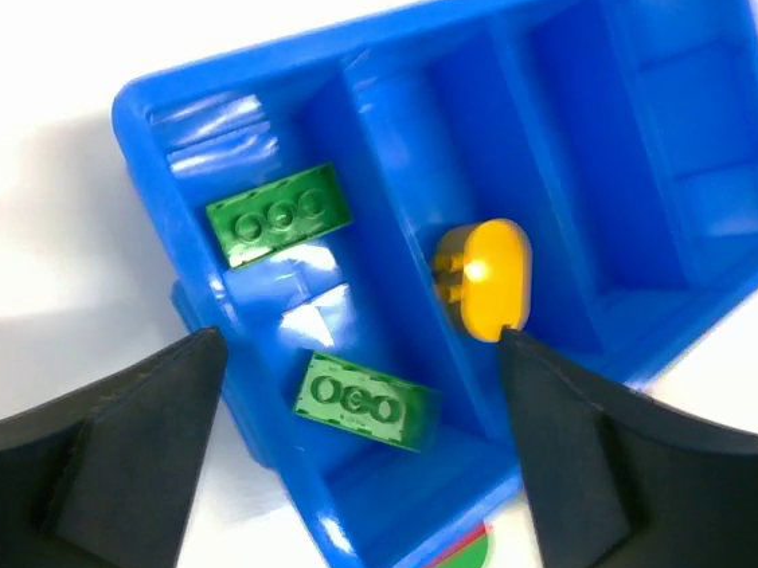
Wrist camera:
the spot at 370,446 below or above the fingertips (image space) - Below
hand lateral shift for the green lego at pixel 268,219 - Left 45 millimeters
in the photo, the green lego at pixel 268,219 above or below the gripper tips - Above
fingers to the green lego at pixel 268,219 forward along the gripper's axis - 93 millimeters
